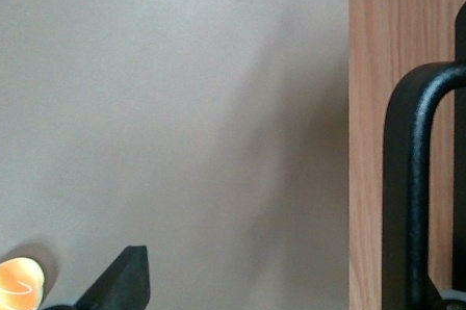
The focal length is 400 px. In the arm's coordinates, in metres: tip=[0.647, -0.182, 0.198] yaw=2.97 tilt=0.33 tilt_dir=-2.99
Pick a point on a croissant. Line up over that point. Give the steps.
Croissant: pixel (1, 299)
Where the gripper would land: (210, 151)
Offset right in the image: about -0.150 m
Offset up in the image: about -0.091 m
Image right, in the arm's axes = (cos(yaw), sin(yaw)) = (cos(2.97), sin(2.97)) = (-0.985, 0.171)
Image up, in the arm's axes = (-sin(yaw), cos(yaw)) = (-0.171, -0.985)
Move = offset right * image right + offset up * image up = -0.150 * (-0.985, 0.171) + (-0.091) * (-0.171, -0.985) = (0.163, 0.064) m
New position = tip + move = (0.647, -0.182) + (0.163, 0.064) = (0.810, -0.118) m
Length of the move = sqrt(0.163^2 + 0.064^2) = 0.175 m
Already lined up (within 0.02 m)? 0.175 >= 0.02, so no
